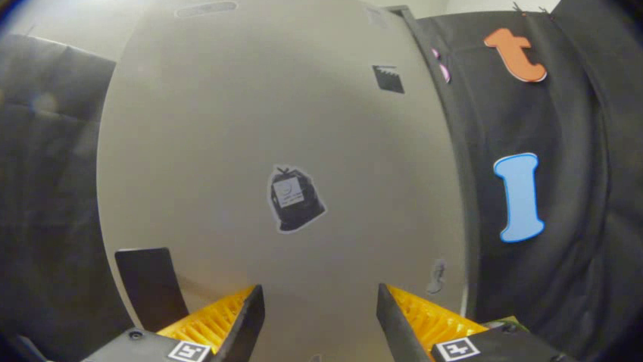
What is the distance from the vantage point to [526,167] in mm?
554

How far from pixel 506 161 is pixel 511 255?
1.088ft

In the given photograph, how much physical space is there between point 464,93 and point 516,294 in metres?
0.769

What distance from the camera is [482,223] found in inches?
24.57

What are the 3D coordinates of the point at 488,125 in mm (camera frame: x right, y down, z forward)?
(508, -202, 620)

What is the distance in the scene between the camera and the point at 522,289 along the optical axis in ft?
1.701

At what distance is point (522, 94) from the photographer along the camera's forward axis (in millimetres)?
547

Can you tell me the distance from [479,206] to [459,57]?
577 mm

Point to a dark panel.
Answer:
(150,286)

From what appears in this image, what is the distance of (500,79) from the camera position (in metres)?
0.583

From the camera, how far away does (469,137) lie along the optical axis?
0.654 meters

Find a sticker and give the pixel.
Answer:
[294,198]

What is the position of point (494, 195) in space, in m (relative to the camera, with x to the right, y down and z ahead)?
(0.514, 0.045, 0.610)

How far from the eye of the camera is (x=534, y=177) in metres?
0.539

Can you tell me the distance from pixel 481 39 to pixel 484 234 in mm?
770

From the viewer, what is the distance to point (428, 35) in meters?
0.705
